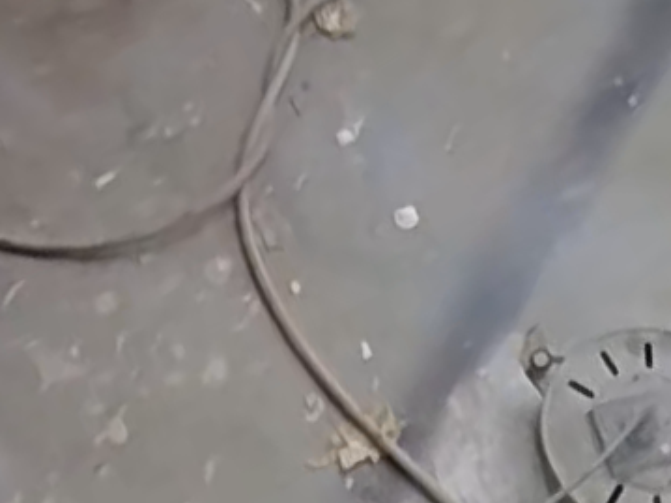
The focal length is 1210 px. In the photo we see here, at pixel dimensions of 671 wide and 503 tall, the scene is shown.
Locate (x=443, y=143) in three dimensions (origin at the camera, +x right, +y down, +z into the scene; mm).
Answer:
(130, -130, 1462)

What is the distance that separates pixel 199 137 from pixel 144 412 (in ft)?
1.164

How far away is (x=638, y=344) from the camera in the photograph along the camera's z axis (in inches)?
50.66

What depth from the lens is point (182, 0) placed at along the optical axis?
64.73 inches

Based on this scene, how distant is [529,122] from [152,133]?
0.460 m

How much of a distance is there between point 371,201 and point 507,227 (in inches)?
6.39

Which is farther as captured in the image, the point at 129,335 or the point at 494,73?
the point at 494,73

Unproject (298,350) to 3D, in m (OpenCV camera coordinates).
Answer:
(-0.042, 0.111, 1.357)

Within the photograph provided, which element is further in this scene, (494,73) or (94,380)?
(494,73)

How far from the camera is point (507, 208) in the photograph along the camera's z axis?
141.1cm

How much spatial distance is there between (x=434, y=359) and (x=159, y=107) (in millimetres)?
466

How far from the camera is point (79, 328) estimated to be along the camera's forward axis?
1.369 meters

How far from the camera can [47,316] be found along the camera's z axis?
1372 millimetres

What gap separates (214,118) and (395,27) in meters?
0.260

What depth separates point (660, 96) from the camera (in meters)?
1.472

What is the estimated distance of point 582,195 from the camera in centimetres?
141.8

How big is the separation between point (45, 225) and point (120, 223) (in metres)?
0.090

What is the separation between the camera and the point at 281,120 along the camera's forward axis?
1.498 meters

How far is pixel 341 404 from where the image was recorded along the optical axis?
52.35 inches

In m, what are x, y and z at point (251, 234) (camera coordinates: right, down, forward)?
(-0.098, -0.020, 1.421)
